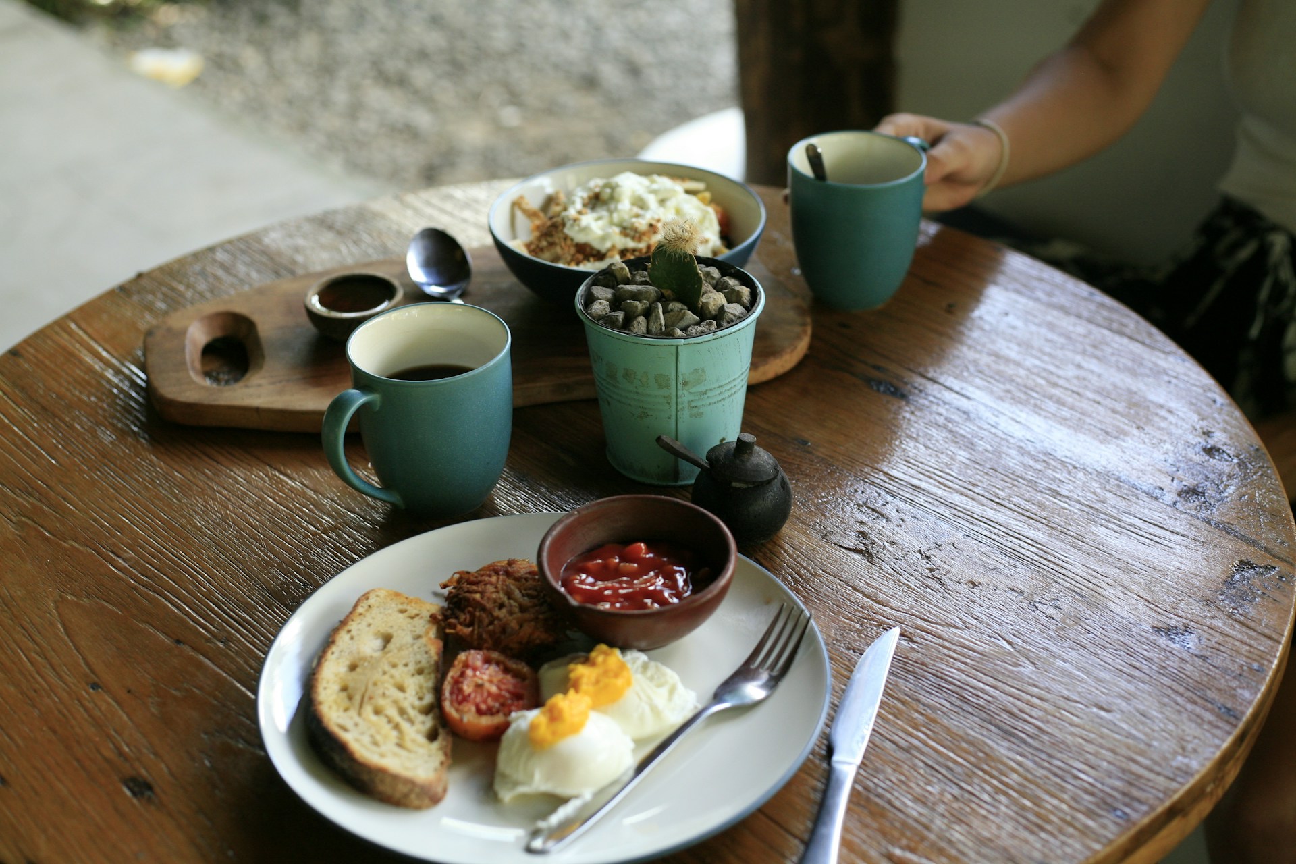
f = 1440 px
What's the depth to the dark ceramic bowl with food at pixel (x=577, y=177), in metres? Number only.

1.016

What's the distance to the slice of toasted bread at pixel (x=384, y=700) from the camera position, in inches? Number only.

25.4

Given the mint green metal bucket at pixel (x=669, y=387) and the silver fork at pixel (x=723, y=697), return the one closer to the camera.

silver fork

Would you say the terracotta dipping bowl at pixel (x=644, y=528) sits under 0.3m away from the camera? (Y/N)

N

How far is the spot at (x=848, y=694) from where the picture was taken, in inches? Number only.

26.3

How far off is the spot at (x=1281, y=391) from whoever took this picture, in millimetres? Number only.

1126

